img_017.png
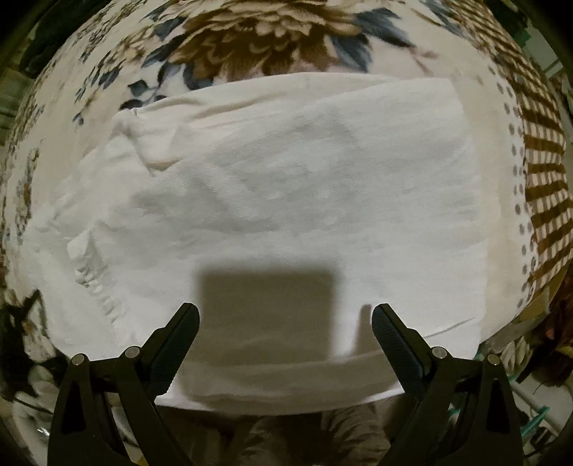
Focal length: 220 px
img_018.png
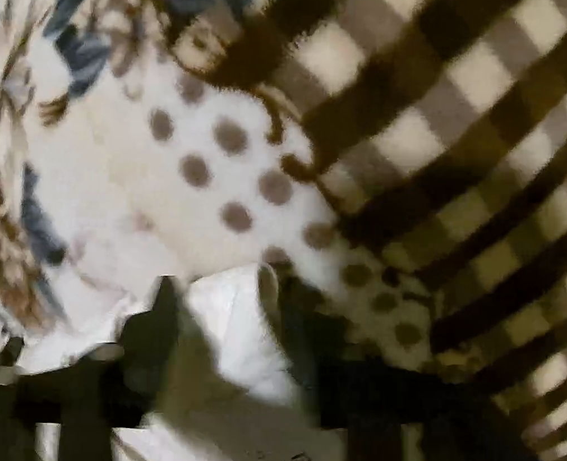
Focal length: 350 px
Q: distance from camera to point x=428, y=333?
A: 143 mm.
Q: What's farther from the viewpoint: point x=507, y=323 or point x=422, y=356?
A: Point x=422, y=356.
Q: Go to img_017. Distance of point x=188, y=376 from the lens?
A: 140 mm.
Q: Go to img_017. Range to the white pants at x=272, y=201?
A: 118 mm.
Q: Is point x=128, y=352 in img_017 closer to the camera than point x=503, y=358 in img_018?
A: Yep.
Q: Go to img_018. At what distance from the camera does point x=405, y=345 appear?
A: 149 mm.
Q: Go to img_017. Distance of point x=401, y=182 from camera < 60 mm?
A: Nope.
